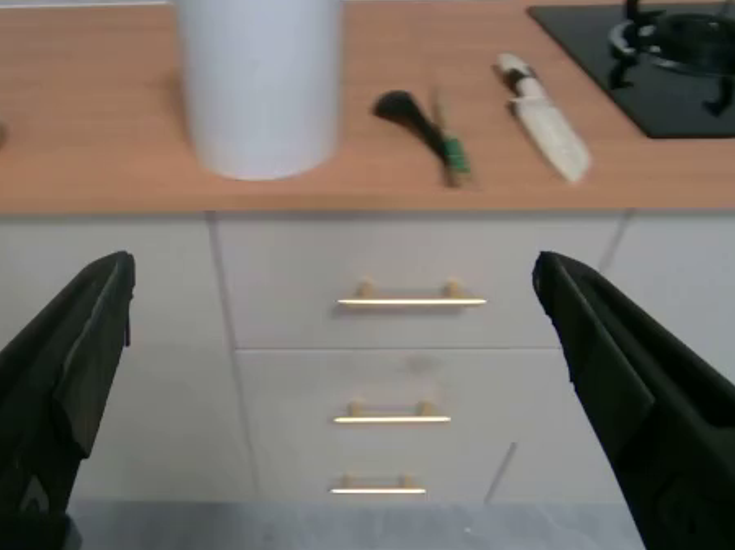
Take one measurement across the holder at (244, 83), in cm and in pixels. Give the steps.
True span: about 12.8 cm
Edge pixels: (183, 83), (340, 83)
Span in the image = 340 - 183 = 157 px
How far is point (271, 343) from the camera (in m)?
0.589
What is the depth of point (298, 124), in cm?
43.4
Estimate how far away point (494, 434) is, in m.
0.727
